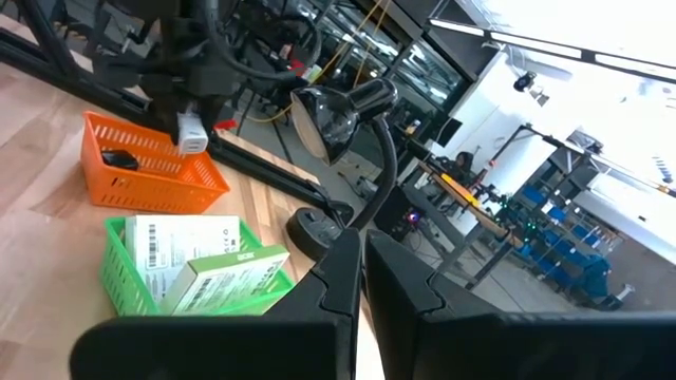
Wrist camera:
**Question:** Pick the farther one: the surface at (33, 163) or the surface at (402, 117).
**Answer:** surface at (402, 117)

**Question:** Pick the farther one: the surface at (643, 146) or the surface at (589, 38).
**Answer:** surface at (643, 146)

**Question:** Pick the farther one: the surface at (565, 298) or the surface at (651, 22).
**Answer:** surface at (565, 298)

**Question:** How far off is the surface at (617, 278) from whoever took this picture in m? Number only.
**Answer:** 3.83

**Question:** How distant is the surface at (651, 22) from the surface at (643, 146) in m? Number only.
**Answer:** 1.79

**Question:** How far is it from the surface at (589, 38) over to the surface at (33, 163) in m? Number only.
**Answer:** 3.66

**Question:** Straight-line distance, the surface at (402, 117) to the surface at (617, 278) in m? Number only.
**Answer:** 3.07

